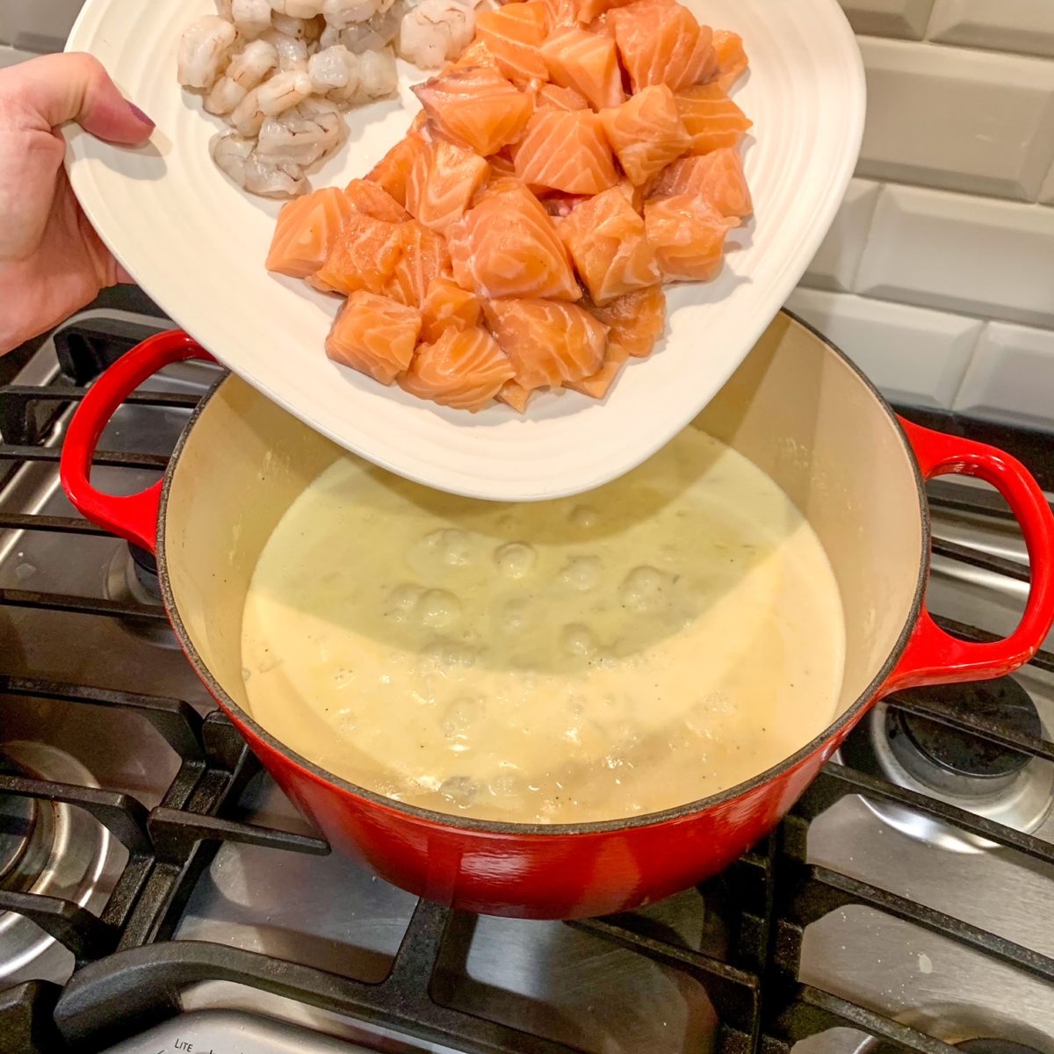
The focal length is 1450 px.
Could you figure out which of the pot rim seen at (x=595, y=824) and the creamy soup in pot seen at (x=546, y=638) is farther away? creamy soup in pot
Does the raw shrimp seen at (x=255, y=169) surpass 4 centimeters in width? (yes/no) No
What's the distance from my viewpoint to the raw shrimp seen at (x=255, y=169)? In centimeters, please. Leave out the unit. 51
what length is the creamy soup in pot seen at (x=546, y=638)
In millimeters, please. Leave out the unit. 225
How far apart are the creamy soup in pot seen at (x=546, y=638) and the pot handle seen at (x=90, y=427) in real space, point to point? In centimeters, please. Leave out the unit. 18
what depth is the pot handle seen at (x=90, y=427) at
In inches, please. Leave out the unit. 19
